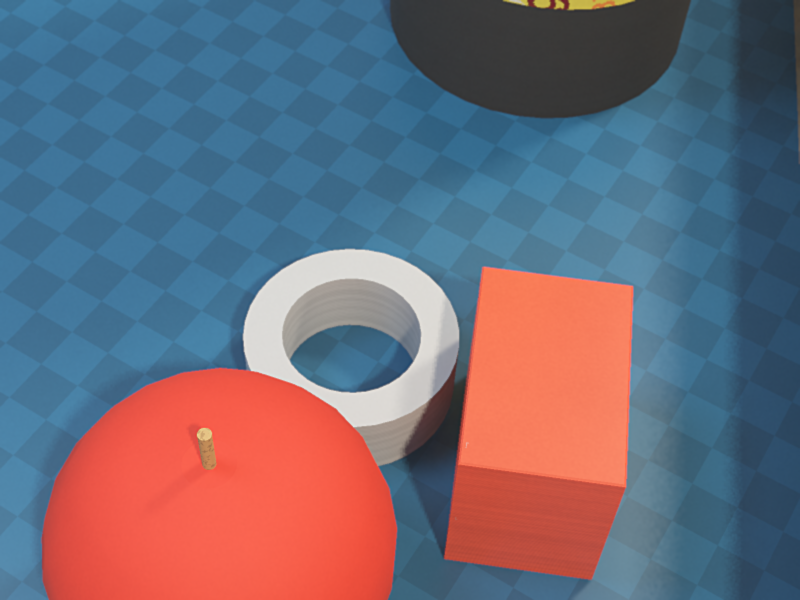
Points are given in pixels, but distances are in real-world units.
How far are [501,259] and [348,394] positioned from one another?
0.069 meters

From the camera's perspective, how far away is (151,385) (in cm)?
25.0

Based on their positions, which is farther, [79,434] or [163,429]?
[79,434]

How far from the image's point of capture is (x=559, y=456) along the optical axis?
254 mm

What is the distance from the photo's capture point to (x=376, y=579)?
0.785ft

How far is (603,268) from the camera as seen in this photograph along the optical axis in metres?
0.337

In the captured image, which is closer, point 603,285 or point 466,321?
point 603,285

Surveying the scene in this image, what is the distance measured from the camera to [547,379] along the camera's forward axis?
0.867 ft

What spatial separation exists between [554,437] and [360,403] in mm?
50

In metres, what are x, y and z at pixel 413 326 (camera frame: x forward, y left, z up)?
(0.308, -0.003, -0.006)

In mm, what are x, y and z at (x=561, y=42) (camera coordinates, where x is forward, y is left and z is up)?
(345, -43, 68)

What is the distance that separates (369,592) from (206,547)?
0.033m

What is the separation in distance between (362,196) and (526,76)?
56 millimetres

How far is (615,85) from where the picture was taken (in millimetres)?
364

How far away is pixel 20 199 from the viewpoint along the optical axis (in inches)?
13.52

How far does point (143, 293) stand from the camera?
32.7 centimetres

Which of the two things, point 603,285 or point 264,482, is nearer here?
point 264,482
